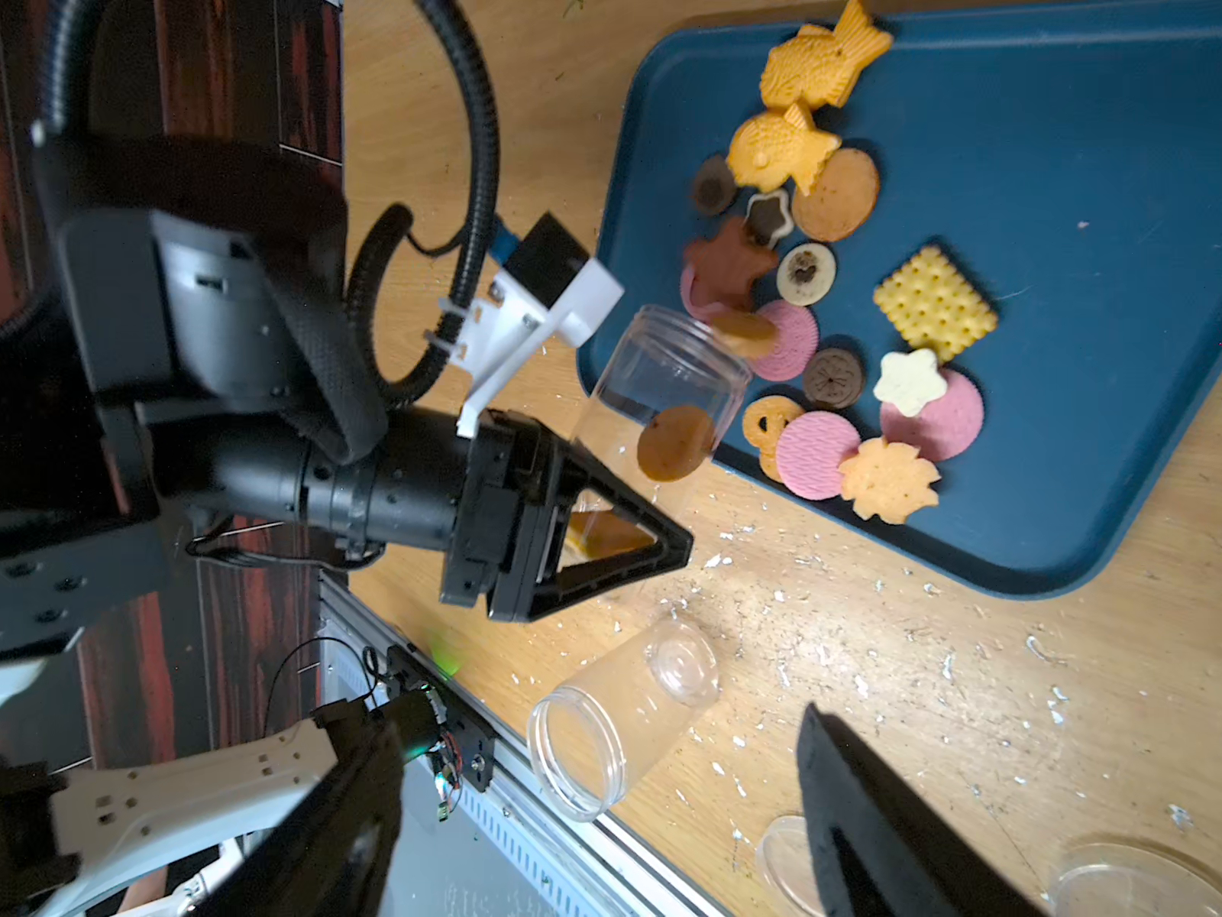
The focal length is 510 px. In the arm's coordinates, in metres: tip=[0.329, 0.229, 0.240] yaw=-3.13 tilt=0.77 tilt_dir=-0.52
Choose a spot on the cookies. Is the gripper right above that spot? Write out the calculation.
Cookies: pixel (844, 380)
Going straight down, the gripper lands at: (877, 525)
Error right in the image ~ -0.018 m
Error up in the image ~ 0.070 m
Image right, in the arm's axes = (cos(yaw), sin(yaw)) = (cos(-3.13), sin(-3.13)) = (-1.000, -0.012)
Image up, in the arm's axes = (-sin(yaw), cos(yaw)) = (0.012, -1.000)
Move = error right * image right + error up * image up = -0.018 * (-1.000, -0.012) + 0.070 * (0.012, -1.000) = (0.019, -0.070) m
Target = tip + move = (0.329, 0.229) + (0.019, -0.070) = (0.348, 0.159) m
Distance to move = sqrt(0.019**2 + (-0.070)**2) = 0.073 m
Lined up (within 0.02 m)? 0.073 >= 0.02, so no
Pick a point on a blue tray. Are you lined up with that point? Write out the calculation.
Blue tray: pixel (1123, 199)
Going straight down, the gripper lands at: (877, 525)
Error right in the image ~ 0.080 m
Error up in the image ~ 0.135 m
Image right, in the arm's axes = (cos(yaw), sin(yaw)) = (cos(-3.13), sin(-3.13)) = (-1.000, -0.012)
Image up, in the arm's axes = (-sin(yaw), cos(yaw)) = (0.012, -1.000)
Move = error right * image right + error up * image up = 0.080 * (-1.000, -0.012) + 0.135 * (0.012, -1.000) = (-0.078, -0.136) m
Target = tip + move = (0.329, 0.229) + (-0.078, -0.136) = (0.251, 0.093) m
Distance to move = sqrt((-0.078)**2 + (-0.136)**2) = 0.157 m
Lined up (within 0.02 m)? 0.157 >= 0.02, so no
